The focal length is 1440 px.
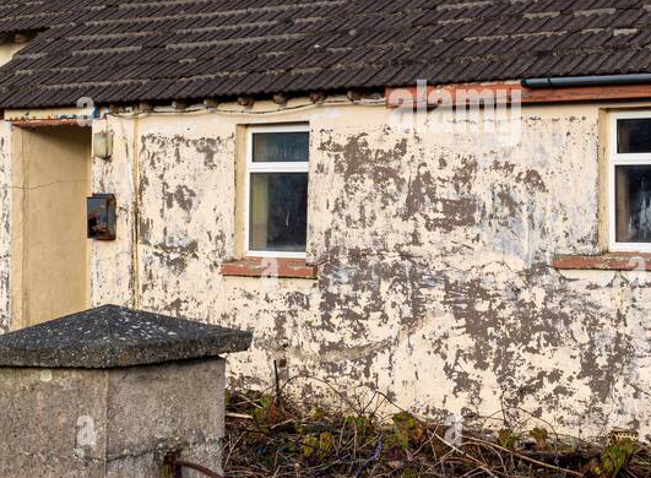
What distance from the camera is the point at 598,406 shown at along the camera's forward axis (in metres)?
10.8

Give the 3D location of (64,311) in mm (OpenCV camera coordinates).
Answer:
(-2757, 767, 15707)

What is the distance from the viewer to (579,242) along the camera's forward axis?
1095 cm

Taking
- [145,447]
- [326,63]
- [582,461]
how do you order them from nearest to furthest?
[145,447] < [582,461] < [326,63]

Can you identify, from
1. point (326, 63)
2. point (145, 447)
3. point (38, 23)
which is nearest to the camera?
point (145, 447)

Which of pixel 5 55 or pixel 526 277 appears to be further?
pixel 5 55

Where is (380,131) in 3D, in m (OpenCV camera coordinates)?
(0.46, -0.89, 12.03)

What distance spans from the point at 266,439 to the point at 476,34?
12.1 ft

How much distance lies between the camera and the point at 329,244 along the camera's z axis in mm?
12430

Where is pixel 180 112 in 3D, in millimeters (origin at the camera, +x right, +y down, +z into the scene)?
(-1317, -1163, 13342)

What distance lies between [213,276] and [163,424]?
7717 mm

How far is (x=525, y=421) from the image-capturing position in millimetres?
11173

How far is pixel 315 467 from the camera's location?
10.4 metres

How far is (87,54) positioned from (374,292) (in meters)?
4.58

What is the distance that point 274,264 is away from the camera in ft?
42.2

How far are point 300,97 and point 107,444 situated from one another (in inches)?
294

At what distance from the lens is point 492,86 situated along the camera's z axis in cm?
1120

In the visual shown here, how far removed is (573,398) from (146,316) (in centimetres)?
597

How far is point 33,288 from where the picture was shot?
15.6 m

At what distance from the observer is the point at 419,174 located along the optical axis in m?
11.8

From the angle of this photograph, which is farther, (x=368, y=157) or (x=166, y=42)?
(x=166, y=42)

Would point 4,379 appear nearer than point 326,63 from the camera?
Yes

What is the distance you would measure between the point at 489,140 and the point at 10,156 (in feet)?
19.6
